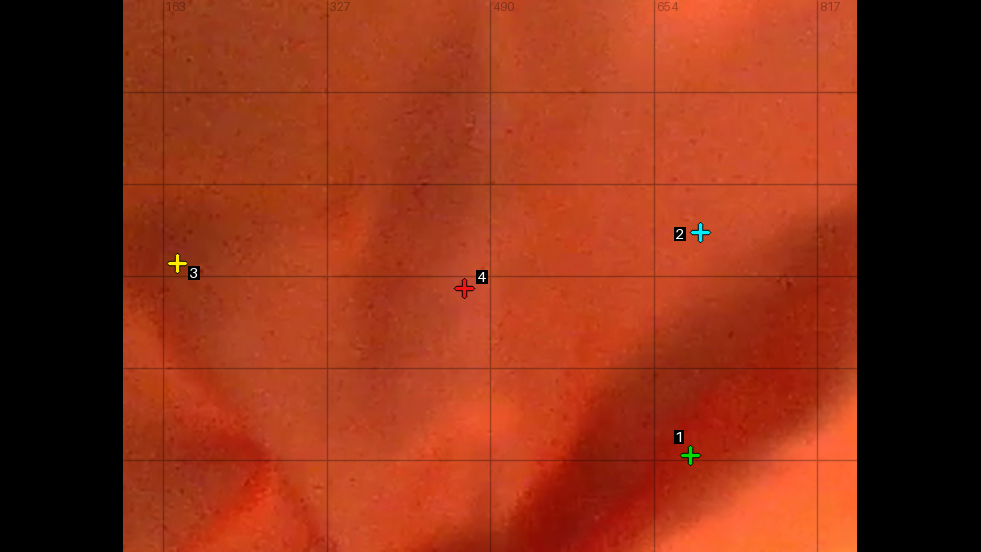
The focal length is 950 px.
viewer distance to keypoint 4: 17cm.
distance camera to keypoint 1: 17cm.
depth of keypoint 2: 18cm.
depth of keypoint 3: 16cm.
